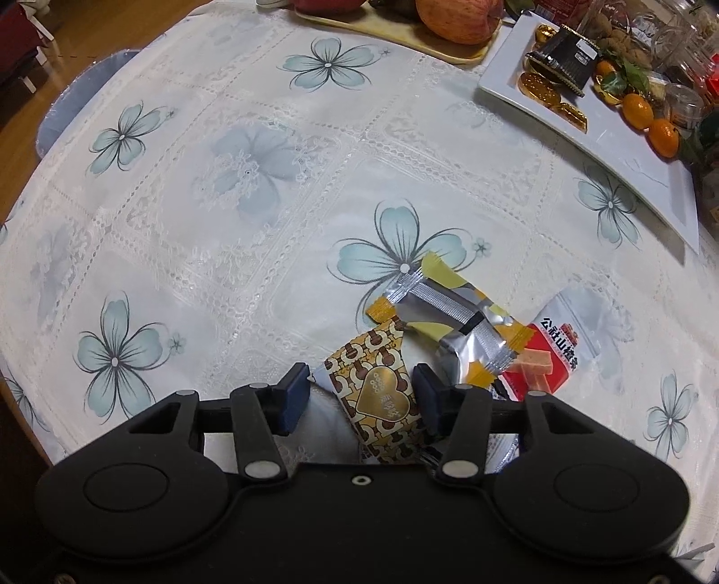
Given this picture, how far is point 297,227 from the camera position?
0.614ft

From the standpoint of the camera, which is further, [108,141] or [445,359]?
[108,141]

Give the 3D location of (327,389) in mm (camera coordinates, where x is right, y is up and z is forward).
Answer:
(-18, -49, 164)

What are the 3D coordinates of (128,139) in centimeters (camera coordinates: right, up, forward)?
(-19.1, 12.6, 20.1)

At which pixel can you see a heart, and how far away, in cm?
(381,398), 14.5 cm

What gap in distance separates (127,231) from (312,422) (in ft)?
0.564

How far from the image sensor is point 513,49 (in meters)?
0.224

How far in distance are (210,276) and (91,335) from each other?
0.098m

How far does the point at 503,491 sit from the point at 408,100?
244mm

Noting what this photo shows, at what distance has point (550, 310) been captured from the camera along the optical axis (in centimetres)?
17.7

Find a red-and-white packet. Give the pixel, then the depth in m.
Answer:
[552, 350], 0.165 m

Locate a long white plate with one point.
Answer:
(629,149)

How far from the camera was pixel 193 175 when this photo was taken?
0.634 feet

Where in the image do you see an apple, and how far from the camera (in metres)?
(453, 17), 0.197 metres

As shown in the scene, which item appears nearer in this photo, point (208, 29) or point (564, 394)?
point (564, 394)

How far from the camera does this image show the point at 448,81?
0.224 meters

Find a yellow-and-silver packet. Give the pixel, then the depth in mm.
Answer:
(449, 318), 157 mm

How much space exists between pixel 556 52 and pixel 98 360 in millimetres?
452

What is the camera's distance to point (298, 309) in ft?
0.576

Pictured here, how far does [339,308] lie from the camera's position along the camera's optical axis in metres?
0.177

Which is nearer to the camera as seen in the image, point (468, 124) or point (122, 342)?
point (122, 342)

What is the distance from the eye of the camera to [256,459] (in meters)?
0.064
